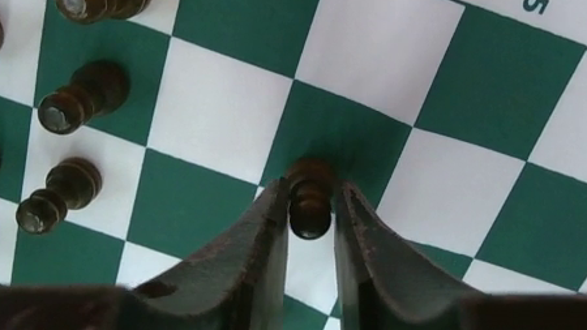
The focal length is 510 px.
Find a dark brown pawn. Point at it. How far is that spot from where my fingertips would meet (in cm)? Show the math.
Where the fingertips would meet: pixel (311, 189), depth ≈ 14.9 cm
Dark brown pawn: pixel (97, 90), depth ≈ 13.9 cm
Forward = object depth − fingertip depth = 13.9 − 14.9 = -1.0 cm
Right of the fingertips ≈ -5.8 cm
Down from the fingertips ≈ -2.8 cm
Straight-line distance = √(forward² + right² + down²) = √((-1.0)² + (-5.8)² + (-2.8)²) = 6.5 cm
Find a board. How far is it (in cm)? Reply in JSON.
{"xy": [514, 97], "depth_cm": 14.5}
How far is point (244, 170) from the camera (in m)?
0.159
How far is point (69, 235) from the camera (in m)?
0.173
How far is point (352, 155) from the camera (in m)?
0.155
